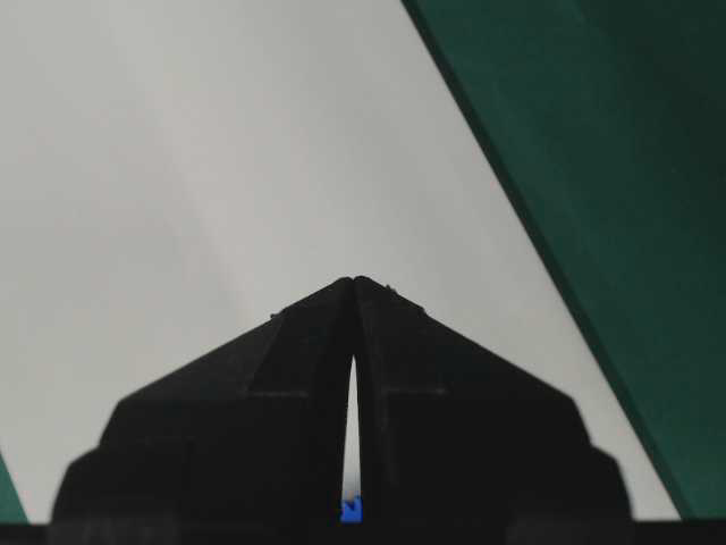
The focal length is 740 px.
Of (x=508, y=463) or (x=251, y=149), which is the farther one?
(x=251, y=149)

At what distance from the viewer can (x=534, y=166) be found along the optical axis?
31.5 cm

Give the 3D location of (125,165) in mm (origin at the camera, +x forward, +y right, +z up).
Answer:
(318, -100, 51)

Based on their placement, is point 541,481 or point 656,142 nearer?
point 541,481

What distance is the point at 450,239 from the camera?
308 millimetres

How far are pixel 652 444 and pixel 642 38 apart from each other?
0.572 ft

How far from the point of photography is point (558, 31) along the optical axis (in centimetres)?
32.4

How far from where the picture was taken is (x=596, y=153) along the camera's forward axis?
316mm

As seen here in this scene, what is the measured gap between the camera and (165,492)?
0.070 metres

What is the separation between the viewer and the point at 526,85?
32.1 cm

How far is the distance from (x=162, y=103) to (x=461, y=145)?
13.1 cm

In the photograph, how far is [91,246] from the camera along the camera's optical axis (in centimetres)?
31.2

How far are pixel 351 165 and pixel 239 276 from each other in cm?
6.7

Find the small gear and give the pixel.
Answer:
(353, 512)

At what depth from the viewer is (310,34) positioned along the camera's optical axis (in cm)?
32.5

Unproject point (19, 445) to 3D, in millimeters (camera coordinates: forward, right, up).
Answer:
(298, -137, -66)

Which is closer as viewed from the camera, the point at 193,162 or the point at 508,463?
the point at 508,463

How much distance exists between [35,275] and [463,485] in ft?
0.917
